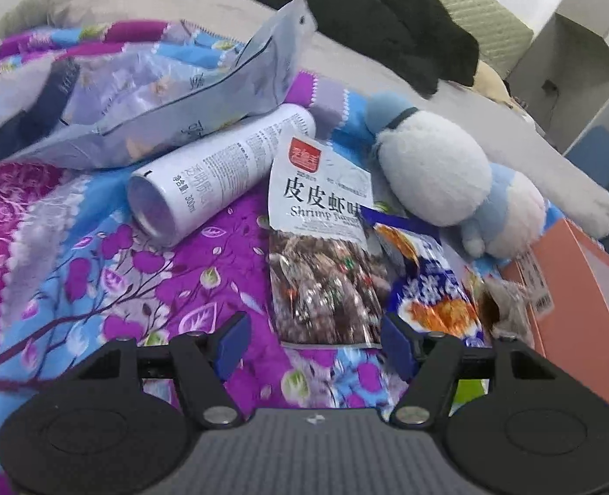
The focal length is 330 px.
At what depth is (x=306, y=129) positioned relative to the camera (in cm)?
31.3

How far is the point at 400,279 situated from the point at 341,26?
487 mm

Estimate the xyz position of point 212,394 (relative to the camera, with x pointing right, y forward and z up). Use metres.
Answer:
(-0.021, 0.068, -0.034)

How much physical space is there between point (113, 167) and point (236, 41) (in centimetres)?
27.1

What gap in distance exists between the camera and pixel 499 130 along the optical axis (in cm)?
64.0

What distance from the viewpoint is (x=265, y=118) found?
10.96 inches

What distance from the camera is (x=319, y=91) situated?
362 mm

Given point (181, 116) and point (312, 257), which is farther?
point (312, 257)

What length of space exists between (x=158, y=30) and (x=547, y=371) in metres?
0.468

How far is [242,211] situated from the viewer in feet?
0.893

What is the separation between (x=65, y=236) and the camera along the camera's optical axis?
0.167 meters

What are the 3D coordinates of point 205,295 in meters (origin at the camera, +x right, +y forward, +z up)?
(-0.064, 0.201, -0.031)

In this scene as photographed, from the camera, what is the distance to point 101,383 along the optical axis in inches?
2.53

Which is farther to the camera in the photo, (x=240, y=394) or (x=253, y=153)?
(x=253, y=153)

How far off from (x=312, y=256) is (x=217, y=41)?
0.315 m

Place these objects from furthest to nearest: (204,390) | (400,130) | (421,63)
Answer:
(421,63) > (400,130) > (204,390)

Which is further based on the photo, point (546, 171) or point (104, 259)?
point (546, 171)

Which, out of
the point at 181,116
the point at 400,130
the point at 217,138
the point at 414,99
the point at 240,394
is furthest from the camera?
the point at 414,99

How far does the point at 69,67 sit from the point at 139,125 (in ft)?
0.347

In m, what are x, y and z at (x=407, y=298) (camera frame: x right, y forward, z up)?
(0.090, 0.273, -0.045)

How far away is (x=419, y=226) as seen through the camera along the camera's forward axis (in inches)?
13.75

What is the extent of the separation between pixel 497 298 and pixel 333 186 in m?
0.204

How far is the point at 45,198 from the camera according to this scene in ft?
0.553
